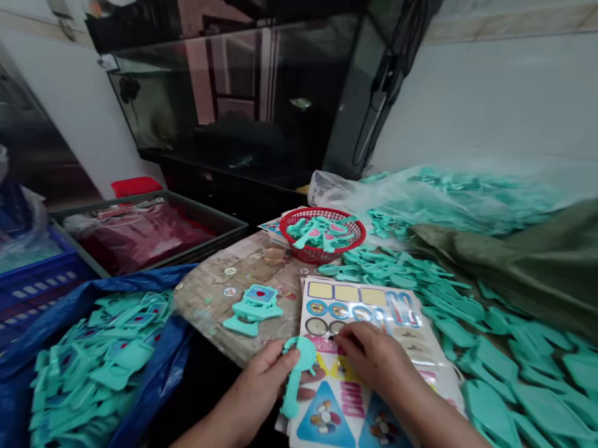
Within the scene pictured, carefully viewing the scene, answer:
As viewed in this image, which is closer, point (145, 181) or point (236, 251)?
point (236, 251)

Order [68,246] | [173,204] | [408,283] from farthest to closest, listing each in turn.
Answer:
[173,204], [68,246], [408,283]

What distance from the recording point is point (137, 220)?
2.844 ft

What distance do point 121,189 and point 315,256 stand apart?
1.639 m

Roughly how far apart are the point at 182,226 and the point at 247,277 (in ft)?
2.417

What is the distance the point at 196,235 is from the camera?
0.942m

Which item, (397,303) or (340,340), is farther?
(397,303)

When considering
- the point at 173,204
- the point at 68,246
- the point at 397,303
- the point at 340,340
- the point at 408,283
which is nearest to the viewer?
the point at 340,340

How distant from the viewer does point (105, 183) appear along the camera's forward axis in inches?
52.28

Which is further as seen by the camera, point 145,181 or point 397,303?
point 145,181

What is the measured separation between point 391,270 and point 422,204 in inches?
16.20

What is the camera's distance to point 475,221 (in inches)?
26.81

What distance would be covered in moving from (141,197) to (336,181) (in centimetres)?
125.6

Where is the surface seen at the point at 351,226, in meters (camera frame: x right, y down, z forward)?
(0.124, 0.009, 0.482)

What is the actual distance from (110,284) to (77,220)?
79.9cm

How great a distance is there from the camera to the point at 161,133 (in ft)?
3.493

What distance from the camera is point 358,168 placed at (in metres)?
1.062

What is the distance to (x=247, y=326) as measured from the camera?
1.019ft

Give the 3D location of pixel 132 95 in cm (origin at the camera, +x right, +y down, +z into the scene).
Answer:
(-84.3, -86.5, 94.8)

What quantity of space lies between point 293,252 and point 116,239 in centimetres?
85.6

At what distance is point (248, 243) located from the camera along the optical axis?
53.1 cm

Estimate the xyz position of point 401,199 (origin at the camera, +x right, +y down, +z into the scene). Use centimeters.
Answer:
(31.9, -10.0, 64.8)

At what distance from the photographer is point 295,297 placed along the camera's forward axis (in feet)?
1.266
